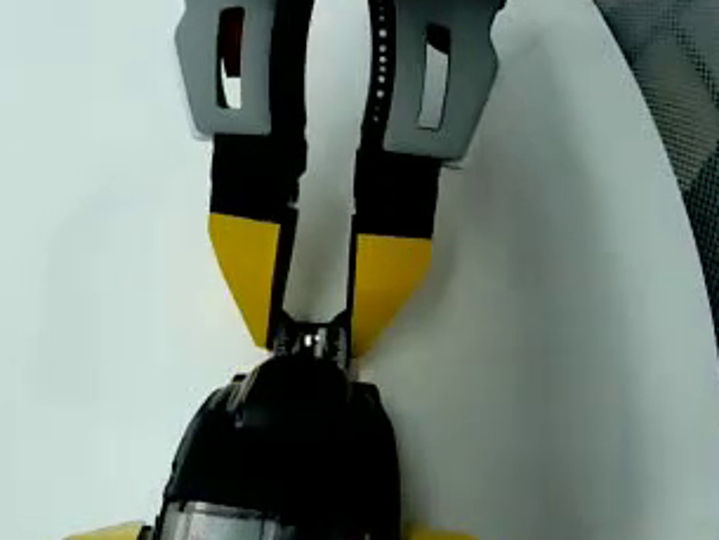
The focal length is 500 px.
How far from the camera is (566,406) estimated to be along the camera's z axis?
0.17 meters

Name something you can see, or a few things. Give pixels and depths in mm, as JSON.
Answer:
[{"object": "tape measure", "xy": [274, 501], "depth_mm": 76}]

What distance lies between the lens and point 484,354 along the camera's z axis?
174mm

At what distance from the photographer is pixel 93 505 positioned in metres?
0.14

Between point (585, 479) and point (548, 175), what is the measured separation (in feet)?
0.42

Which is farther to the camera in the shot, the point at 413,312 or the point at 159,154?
the point at 159,154

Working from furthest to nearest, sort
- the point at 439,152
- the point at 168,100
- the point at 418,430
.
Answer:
the point at 168,100 → the point at 418,430 → the point at 439,152

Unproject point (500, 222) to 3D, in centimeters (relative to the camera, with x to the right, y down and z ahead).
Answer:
(5.8, -1.9, 19.7)

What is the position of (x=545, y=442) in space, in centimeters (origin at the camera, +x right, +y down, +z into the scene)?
(6.8, 6.0, 16.2)

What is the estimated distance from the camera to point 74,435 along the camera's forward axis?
0.15 metres

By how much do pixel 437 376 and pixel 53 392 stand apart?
0.14 m

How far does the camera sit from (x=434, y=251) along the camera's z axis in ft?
0.62

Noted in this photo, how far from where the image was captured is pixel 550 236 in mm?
196

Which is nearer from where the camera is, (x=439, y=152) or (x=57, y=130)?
(x=439, y=152)

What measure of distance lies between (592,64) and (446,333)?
186 mm

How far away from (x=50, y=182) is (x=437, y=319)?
0.18 metres

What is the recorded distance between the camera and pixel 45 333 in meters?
0.17

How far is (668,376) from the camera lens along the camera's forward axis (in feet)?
0.57
